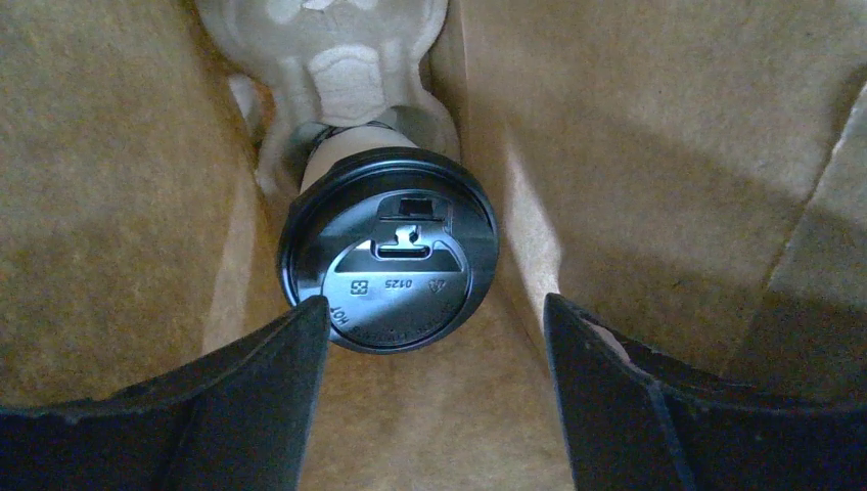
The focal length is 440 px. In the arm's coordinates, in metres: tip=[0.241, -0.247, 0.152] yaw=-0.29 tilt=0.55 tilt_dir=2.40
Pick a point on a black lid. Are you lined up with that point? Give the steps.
Black lid: at (390, 240)
Going straight down, the gripper lands at: (447, 285)
Error right in the image ~ -0.019 m
Error up in the image ~ 0.016 m
Image right, in the arm's axes = (cos(yaw), sin(yaw)) = (cos(-0.29), sin(-0.29)) = (0.958, -0.286)
Image up, in the arm's axes = (-sin(yaw), cos(yaw)) = (0.286, 0.958)
Move = error right * image right + error up * image up = -0.019 * (0.958, -0.286) + 0.016 * (0.286, 0.958) = (-0.014, 0.021) m
Goal = tip + move = (0.241, -0.247) + (-0.014, 0.021) = (0.227, -0.226) m
Distance to move = sqrt((-0.014)**2 + 0.021**2) = 0.025 m
Lined up (within 0.02 m)? 0.025 >= 0.02, so no
